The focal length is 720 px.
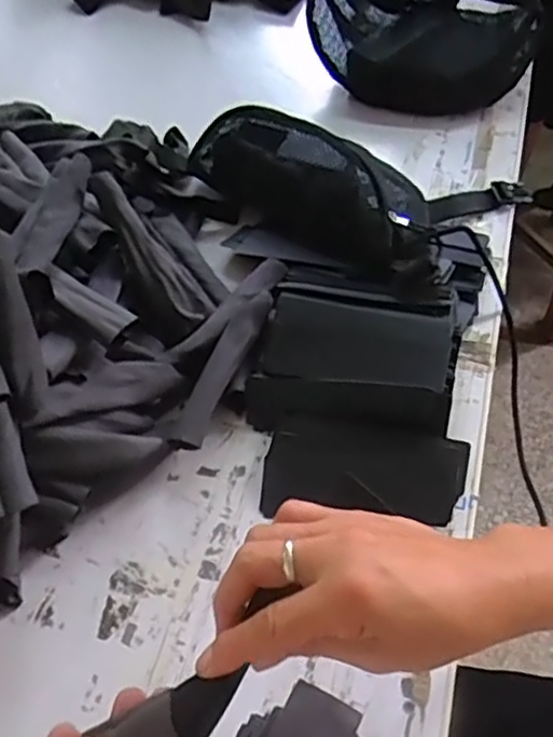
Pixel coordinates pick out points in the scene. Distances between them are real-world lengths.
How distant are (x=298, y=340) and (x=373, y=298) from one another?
0.080m

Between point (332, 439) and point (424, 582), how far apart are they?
28.2 centimetres

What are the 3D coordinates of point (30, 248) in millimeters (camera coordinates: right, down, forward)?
(-186, -91, 565)

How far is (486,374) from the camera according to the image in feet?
2.072

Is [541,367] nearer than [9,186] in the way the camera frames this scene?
No

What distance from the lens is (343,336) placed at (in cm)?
59.7

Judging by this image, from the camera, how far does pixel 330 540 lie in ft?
1.067

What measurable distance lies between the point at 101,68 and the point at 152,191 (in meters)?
0.333

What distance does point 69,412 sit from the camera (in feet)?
1.835

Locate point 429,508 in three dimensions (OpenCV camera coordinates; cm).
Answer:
(12.3, 11.3, 56.2)

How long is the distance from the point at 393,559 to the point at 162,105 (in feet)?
2.692

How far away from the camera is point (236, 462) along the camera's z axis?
60.6 cm

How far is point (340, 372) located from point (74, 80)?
0.656 metres

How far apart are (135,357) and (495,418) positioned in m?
0.991

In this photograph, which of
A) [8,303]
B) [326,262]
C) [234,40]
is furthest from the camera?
[234,40]

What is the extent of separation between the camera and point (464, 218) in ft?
2.430

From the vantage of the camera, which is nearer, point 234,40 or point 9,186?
point 9,186

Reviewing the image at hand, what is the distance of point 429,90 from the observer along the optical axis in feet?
2.666

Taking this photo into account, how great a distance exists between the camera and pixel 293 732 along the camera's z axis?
1.325 feet

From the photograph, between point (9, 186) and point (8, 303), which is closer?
point (8, 303)

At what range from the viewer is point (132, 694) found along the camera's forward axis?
35.4 centimetres

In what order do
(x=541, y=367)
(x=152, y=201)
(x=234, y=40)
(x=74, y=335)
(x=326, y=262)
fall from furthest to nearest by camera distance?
(x=541, y=367)
(x=234, y=40)
(x=152, y=201)
(x=326, y=262)
(x=74, y=335)

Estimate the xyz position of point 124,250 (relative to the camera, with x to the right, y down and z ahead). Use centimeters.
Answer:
(-12.4, -9.6, 60.6)
